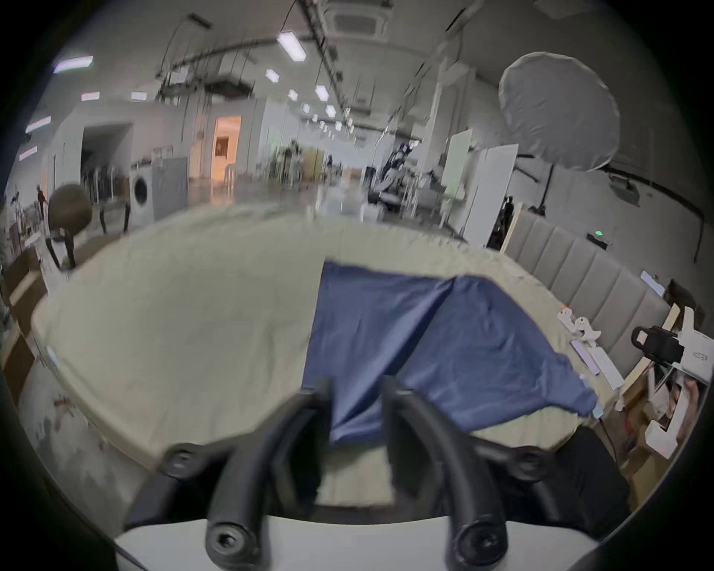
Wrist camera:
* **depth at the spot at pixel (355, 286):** 485 mm
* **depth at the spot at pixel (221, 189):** 4207 mm
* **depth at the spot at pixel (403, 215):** 4094 mm
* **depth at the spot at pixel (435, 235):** 1131 mm
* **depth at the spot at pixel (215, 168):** 5287 mm
